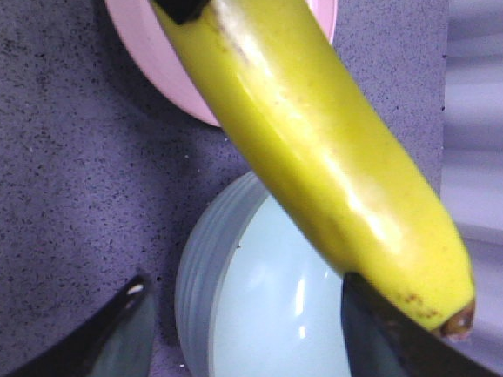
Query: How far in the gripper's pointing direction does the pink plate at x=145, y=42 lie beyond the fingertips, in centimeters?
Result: Around 17 centimeters to go.
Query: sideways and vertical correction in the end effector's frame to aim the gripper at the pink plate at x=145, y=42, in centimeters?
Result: Move 6 centimeters left and 6 centimeters up.
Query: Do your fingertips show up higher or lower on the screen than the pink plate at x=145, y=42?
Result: The fingertips are lower in the frame.
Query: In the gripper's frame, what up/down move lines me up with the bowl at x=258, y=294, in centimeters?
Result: Move the gripper 13 centimeters down.
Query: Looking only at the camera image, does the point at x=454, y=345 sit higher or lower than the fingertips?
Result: The point at x=454, y=345 is lower in the camera image.
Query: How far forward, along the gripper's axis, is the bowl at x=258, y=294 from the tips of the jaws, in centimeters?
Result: Approx. 20 centimeters.
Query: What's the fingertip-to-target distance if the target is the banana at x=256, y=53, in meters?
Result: Something like 0.07 meters.
